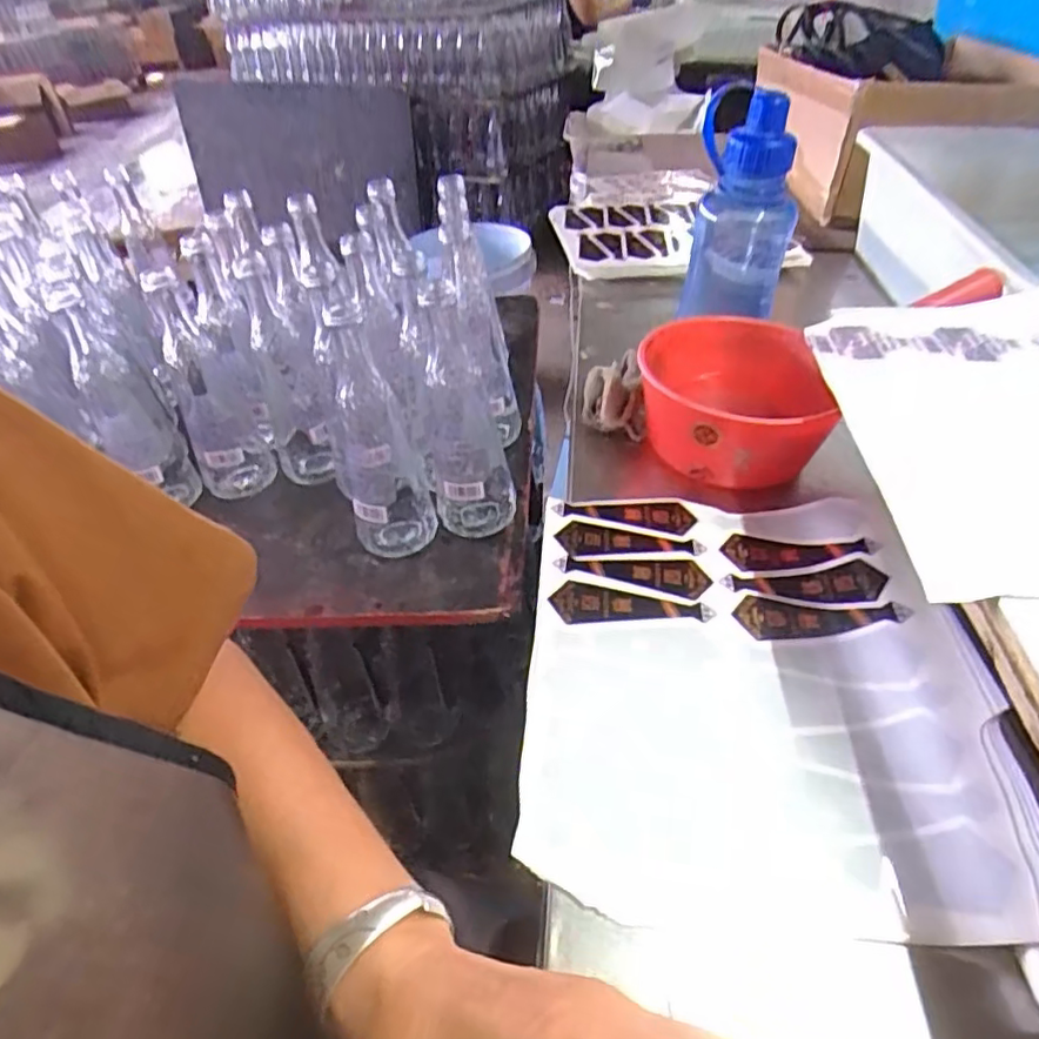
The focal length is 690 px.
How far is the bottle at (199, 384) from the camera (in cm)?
61.8
